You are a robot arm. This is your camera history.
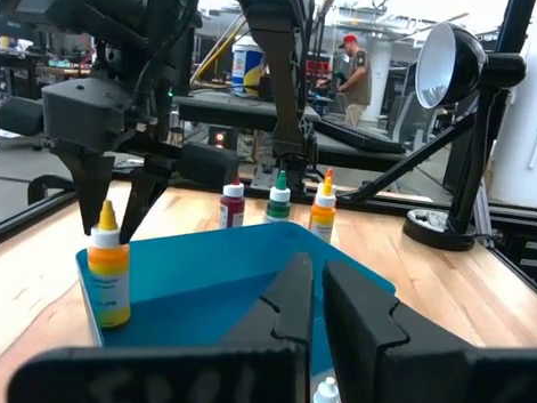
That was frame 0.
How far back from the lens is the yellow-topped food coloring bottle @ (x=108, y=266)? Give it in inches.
13.9 in.
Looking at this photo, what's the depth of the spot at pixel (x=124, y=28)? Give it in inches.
10.3 in.
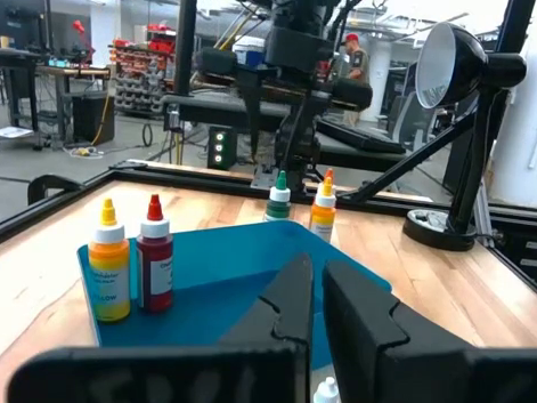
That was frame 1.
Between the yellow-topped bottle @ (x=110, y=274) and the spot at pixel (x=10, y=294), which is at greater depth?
The spot at pixel (x=10, y=294).
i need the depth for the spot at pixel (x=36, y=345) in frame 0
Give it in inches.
13.9 in.
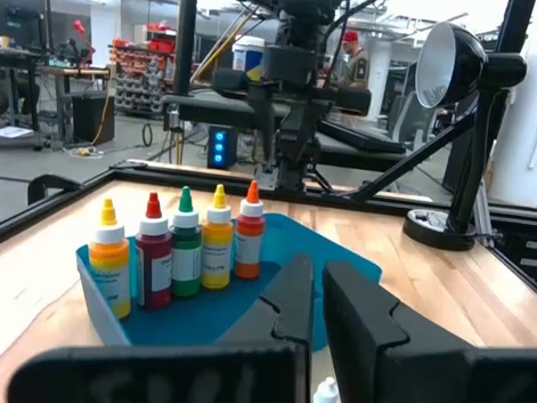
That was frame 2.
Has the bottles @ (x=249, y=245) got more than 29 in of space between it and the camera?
No.
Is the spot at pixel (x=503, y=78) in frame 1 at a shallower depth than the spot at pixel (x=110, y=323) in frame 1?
No.
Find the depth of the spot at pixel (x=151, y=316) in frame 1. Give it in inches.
15.5 in.
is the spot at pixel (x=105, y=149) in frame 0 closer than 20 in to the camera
Yes.
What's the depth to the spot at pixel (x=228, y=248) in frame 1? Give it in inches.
17.7 in.
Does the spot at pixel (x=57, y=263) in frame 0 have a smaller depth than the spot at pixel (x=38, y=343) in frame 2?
No.
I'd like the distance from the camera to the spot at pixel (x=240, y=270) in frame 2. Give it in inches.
18.5 in.
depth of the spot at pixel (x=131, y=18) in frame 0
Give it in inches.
10.5 in.
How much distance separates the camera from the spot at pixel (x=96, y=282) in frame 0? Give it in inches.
14.1 in.
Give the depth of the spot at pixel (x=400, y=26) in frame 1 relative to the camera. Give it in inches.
158.1 in.
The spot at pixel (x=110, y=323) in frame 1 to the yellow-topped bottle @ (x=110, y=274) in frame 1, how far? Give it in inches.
2.3 in.
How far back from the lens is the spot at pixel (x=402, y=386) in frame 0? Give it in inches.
2.1 in.
